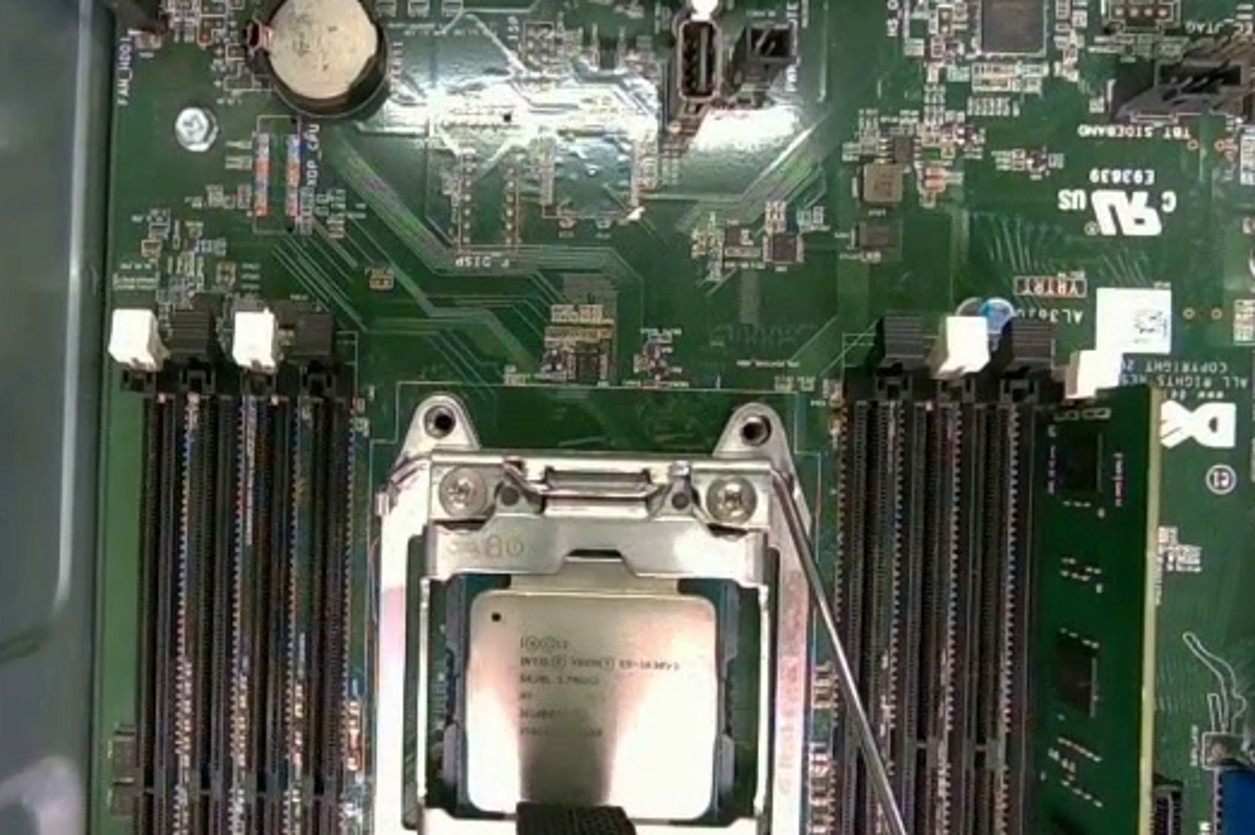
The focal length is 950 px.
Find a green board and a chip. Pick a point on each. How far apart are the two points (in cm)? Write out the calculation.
Green board: at (509, 245), depth ≈ 17.1 cm
Chip: at (1011, 8), depth ≈ 16.7 cm
Offset across the image ≈ 9.9 cm
Depth offset = 17.1 - 16.7 = 0.4 cm
Distance = √(offset across the image² + depth offset²) = √(9.9² + 0.4²) = 9.9 cm
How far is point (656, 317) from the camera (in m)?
0.170
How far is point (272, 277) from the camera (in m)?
0.173
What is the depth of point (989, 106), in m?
0.168
